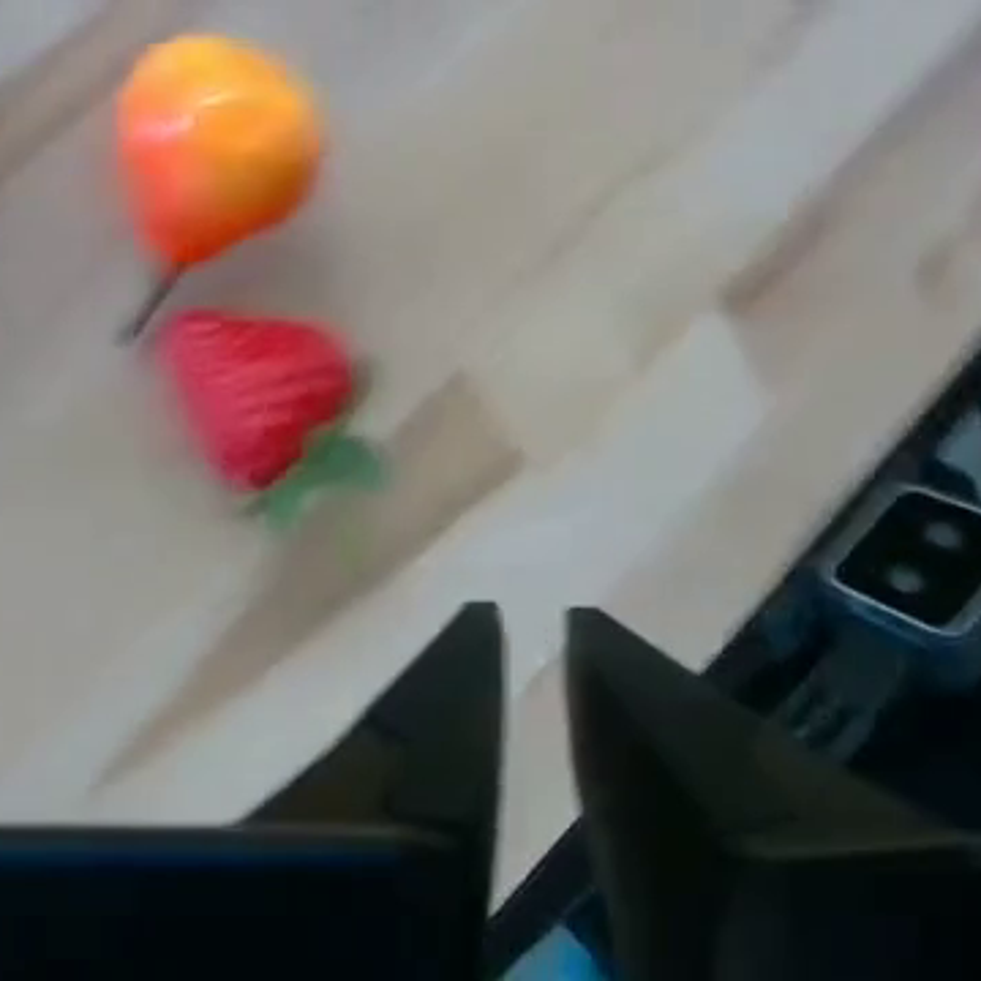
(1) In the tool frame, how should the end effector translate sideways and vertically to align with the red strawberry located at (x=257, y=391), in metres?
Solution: 0.041 left and 0.022 up
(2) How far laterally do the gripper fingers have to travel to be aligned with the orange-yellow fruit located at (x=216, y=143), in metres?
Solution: 0.045 left
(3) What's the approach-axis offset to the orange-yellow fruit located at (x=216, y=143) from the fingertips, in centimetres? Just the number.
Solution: 4.6
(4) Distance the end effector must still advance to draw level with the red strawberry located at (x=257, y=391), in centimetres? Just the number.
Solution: 4.6
